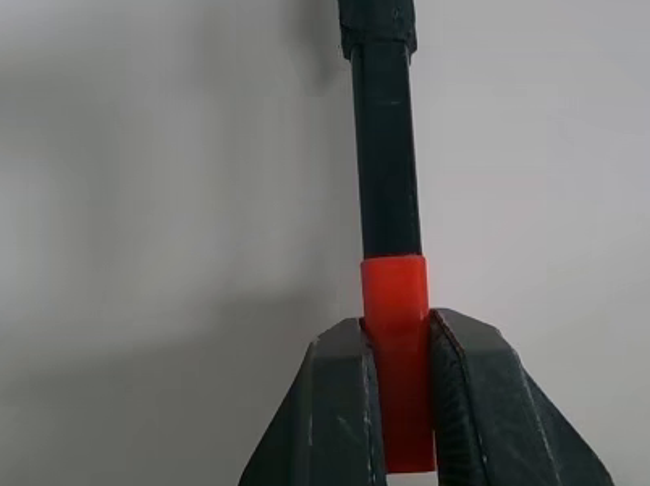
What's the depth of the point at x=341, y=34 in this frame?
4.1 inches
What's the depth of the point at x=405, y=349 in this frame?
3.6 inches
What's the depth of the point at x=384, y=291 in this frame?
3.7 inches
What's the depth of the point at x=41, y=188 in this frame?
4.7 inches
